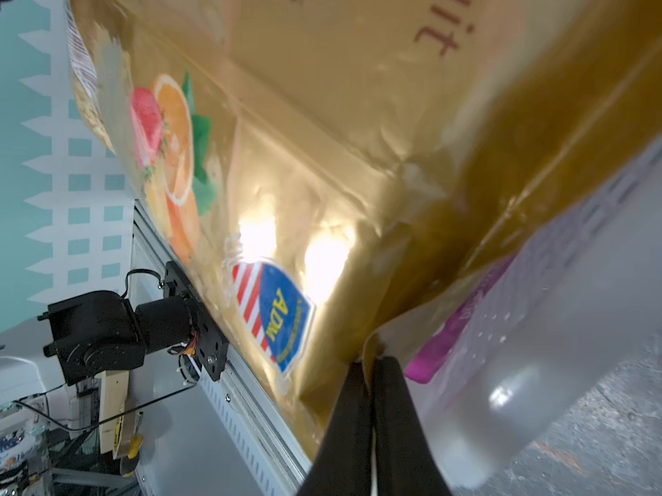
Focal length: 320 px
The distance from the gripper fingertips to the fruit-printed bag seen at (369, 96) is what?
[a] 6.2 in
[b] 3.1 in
[b] 3.1 in

